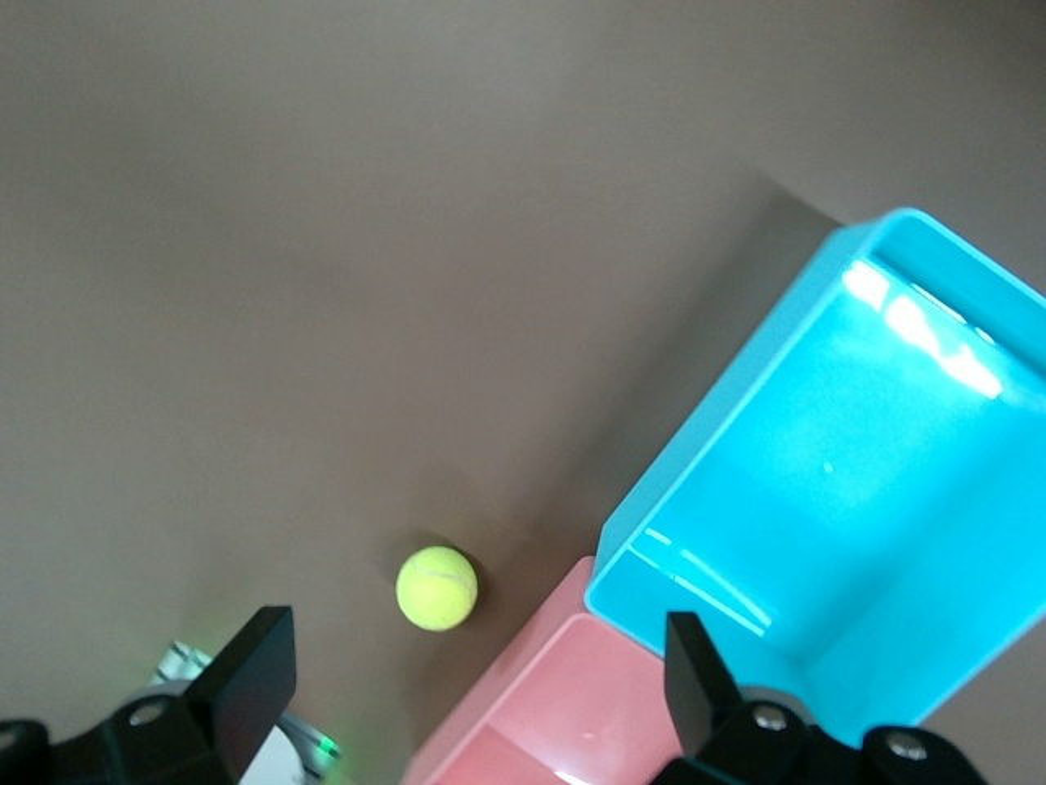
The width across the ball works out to 2.7 inches.
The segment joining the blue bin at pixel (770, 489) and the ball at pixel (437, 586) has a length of 10.8 inches.
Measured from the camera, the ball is 19.8 inches away.
